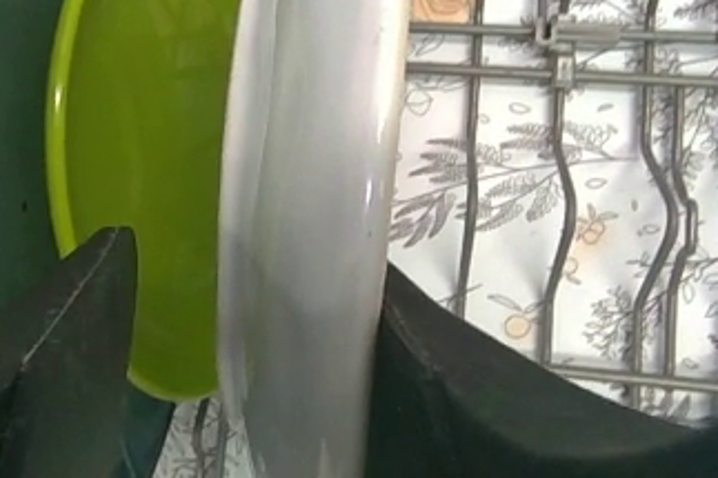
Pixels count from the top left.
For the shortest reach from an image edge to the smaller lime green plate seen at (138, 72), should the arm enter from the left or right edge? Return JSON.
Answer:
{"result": "left"}
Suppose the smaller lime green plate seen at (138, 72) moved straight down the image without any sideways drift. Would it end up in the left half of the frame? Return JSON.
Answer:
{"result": "yes"}
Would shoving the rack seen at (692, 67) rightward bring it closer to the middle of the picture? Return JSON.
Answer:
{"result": "no"}
